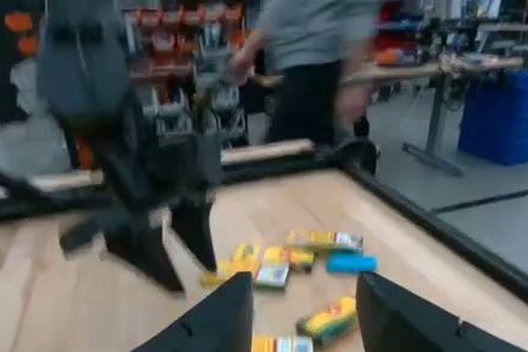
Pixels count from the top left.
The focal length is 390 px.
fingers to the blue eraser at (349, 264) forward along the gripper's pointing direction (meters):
0.307
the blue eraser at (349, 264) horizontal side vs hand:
right
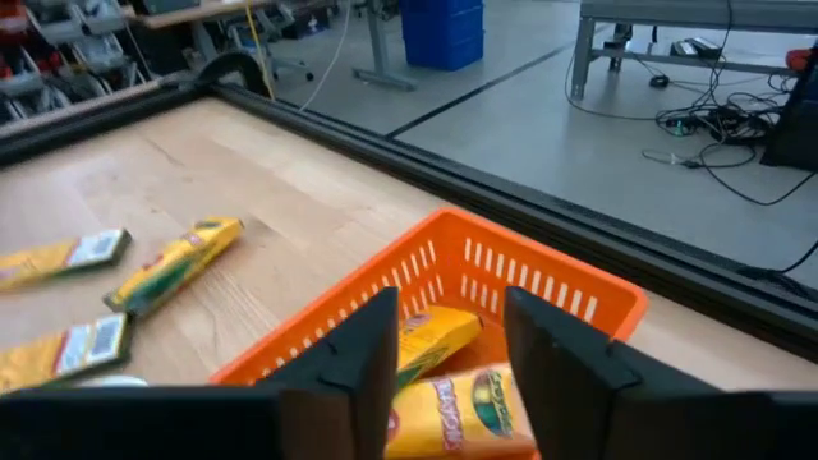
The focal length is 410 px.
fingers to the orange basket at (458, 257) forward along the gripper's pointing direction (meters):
0.120
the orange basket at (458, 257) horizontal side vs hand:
right
